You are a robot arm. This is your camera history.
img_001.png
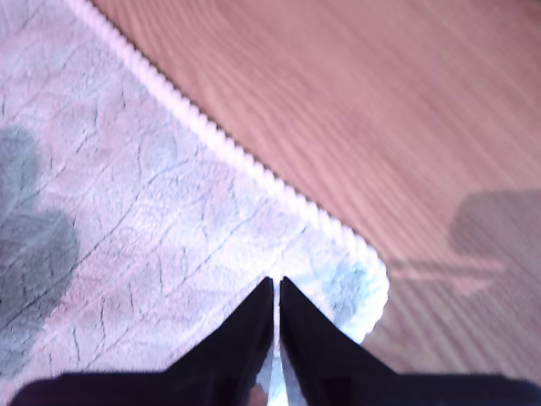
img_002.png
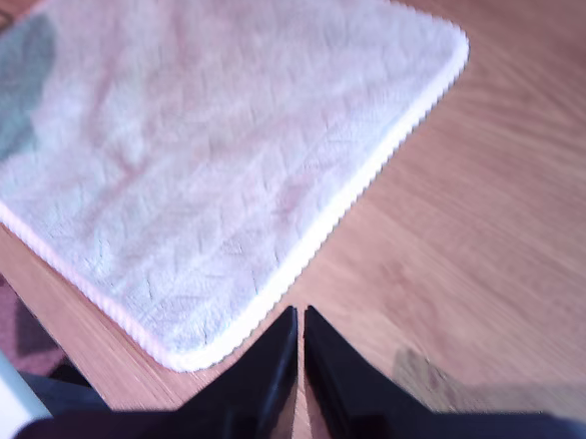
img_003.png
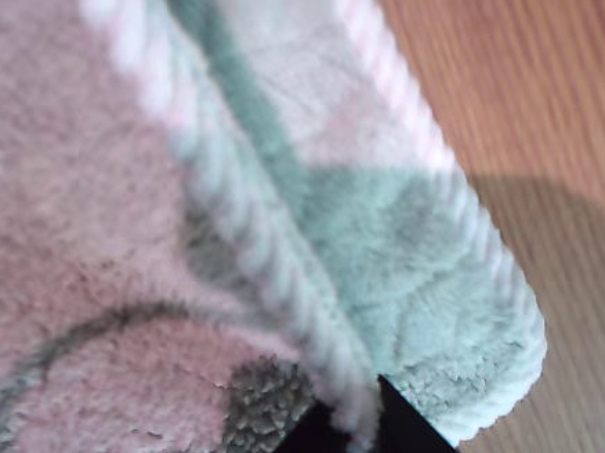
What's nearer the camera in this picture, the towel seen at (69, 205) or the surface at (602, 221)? towel seen at (69, 205)
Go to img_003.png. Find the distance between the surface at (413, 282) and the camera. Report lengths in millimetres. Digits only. 149
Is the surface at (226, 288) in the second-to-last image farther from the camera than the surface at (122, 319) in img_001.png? yes
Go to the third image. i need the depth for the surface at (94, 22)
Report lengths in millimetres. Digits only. 131
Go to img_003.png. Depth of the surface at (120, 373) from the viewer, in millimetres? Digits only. 144
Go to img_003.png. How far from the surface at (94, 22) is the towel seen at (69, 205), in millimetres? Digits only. 37
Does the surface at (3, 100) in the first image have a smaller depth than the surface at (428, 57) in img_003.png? no
